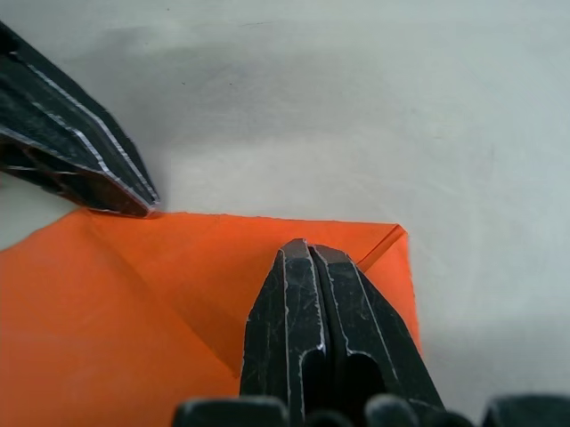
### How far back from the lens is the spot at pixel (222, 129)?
135 mm

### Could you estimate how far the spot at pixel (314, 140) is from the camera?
134 mm

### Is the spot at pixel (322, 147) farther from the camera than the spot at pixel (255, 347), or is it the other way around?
the spot at pixel (322, 147)

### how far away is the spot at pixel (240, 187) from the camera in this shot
122 mm

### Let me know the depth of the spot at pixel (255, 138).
133 mm

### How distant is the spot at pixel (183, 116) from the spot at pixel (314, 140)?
52 mm

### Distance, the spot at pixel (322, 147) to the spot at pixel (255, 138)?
26 mm

